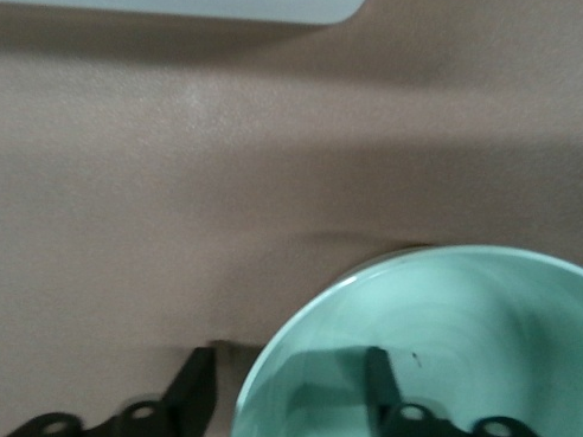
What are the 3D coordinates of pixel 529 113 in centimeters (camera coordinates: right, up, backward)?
(7.4, 3.3, -13.8)

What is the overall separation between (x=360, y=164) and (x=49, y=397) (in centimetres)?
13.6

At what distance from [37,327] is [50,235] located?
0.03 m

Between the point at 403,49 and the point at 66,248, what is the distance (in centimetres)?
12.6

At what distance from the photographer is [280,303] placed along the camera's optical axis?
6.05 inches

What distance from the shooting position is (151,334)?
15.9cm

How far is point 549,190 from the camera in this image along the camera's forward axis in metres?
0.14

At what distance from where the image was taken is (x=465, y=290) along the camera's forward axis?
0.461ft

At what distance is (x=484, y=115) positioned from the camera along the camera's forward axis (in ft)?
0.46

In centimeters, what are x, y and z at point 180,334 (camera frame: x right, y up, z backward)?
(-3.7, -3.9, -15.8)

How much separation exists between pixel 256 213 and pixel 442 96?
6.9cm

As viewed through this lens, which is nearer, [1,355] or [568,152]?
[568,152]

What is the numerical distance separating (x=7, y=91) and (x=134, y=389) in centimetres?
10.6

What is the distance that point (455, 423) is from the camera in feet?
0.50

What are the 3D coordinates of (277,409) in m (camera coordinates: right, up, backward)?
(-0.004, -0.059, -0.142)

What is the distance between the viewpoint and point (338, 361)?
0.15 metres

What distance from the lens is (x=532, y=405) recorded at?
0.479 feet

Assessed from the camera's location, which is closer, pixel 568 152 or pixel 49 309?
pixel 568 152

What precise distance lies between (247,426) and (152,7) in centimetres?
11.5

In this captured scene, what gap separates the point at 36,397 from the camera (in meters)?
0.17

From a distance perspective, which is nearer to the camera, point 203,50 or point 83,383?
point 203,50
